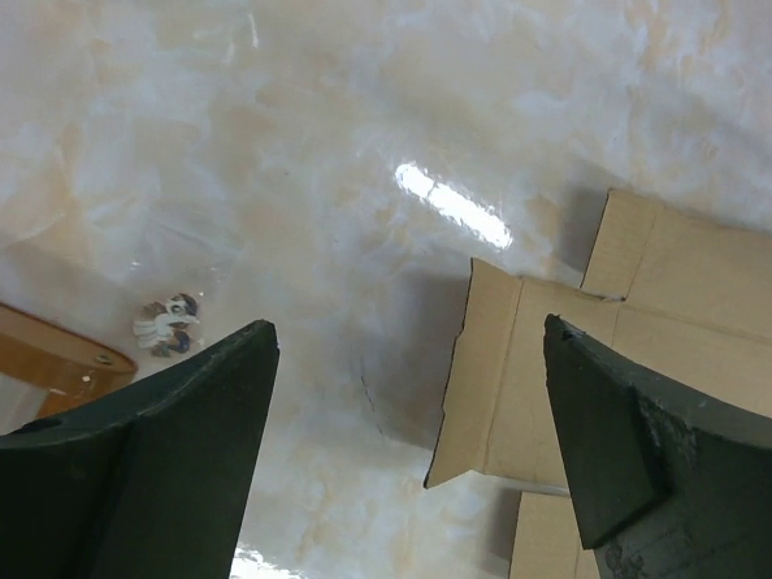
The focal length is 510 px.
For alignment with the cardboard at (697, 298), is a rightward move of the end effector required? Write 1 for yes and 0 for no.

1

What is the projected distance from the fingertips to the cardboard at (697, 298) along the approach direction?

0.070 metres or so.

